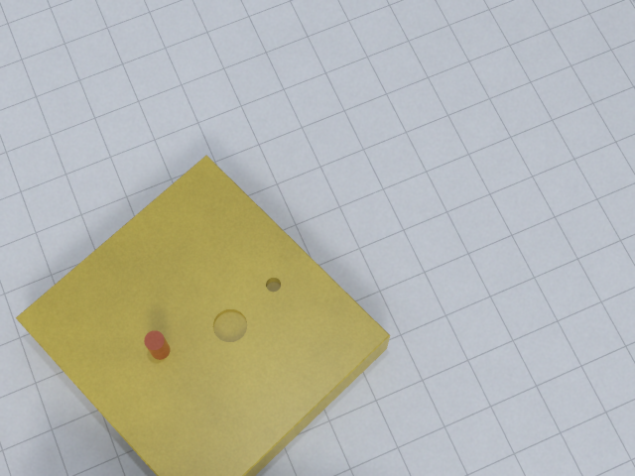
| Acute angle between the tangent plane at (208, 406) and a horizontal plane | 0 degrees |
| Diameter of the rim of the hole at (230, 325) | 13 mm |
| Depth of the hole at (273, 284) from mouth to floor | 5 mm |
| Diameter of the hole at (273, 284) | 6 mm |
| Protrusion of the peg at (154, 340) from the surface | 15 mm |
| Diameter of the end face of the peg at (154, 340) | 7 mm |
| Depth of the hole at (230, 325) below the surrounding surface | 3 mm |
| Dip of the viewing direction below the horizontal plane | 70 degrees |
